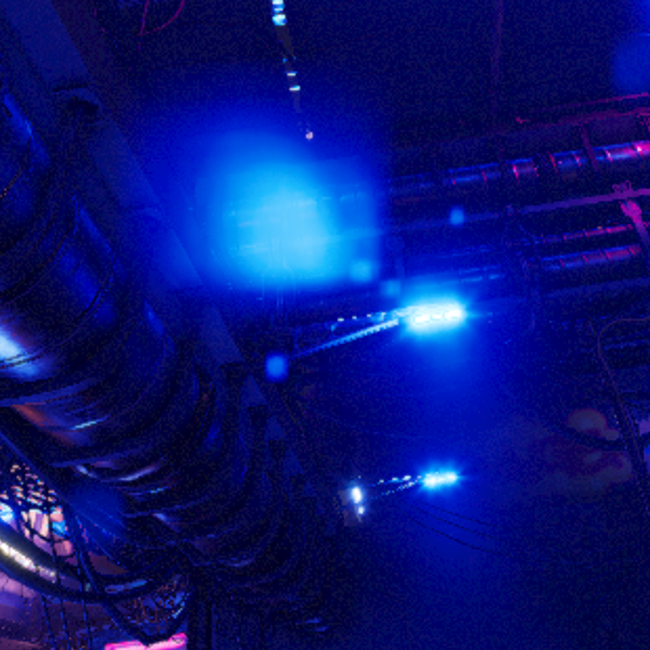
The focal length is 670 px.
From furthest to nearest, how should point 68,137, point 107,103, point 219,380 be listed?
point 219,380 > point 107,103 > point 68,137

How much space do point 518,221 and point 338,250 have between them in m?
4.10

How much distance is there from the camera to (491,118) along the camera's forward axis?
15.2 metres

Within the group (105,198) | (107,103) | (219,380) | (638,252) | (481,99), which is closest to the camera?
(107,103)

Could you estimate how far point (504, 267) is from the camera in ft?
44.1

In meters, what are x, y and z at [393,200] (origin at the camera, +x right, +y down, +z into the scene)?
(1.57, -2.85, 14.81)

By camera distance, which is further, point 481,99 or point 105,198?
point 481,99

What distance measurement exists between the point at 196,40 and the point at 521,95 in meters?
7.11

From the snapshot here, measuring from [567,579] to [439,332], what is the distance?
11135 mm

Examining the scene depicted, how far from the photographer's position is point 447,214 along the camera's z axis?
1473 cm

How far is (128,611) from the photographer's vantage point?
3997 cm

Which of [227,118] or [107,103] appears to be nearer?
[107,103]

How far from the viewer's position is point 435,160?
14.9 m

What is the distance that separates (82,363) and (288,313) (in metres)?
7.32

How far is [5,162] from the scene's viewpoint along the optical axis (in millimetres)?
4794

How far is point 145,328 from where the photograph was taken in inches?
275

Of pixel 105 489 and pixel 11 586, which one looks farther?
pixel 11 586

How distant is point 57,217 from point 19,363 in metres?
1.55

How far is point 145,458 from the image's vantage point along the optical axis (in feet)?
26.5

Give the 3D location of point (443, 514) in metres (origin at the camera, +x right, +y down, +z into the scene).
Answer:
(4.36, 6.73, 24.43)

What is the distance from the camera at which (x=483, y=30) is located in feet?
42.2

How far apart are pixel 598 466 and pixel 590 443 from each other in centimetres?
1366

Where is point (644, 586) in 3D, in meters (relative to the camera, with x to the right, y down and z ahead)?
(10.15, 8.15, 21.01)
